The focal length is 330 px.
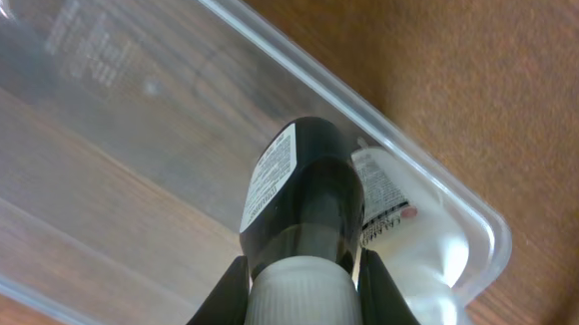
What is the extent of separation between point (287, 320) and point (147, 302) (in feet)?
0.730

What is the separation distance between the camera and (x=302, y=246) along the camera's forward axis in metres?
0.086

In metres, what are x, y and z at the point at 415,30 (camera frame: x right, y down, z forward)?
(0.072, -0.076, 0.184)

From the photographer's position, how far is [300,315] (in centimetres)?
7.0

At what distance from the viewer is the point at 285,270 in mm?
78

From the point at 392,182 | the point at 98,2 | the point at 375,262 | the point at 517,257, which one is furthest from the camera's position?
the point at 517,257

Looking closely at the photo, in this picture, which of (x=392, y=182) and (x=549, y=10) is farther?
(x=549, y=10)

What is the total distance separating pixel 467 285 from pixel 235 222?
14.7 centimetres

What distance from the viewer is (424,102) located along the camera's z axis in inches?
7.82

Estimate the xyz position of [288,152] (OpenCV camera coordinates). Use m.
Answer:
(-0.001, -0.004, 0.124)

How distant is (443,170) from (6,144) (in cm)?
28.3

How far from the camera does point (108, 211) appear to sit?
8.69 inches

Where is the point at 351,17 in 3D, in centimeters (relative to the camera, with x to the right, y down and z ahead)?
(3.5, -8.2, 18.1)

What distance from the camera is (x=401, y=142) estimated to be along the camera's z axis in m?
0.207

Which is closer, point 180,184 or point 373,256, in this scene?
point 373,256

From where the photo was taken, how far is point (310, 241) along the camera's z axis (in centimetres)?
8.8

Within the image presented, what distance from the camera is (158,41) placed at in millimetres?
183

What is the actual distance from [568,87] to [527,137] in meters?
0.036

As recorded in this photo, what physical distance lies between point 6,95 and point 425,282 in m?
0.246

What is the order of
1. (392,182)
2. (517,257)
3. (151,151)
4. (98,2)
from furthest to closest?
(517,257) > (151,151) > (98,2) > (392,182)

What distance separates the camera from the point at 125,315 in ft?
0.829

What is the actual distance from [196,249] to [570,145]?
26.1 centimetres

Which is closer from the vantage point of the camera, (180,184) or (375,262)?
(375,262)
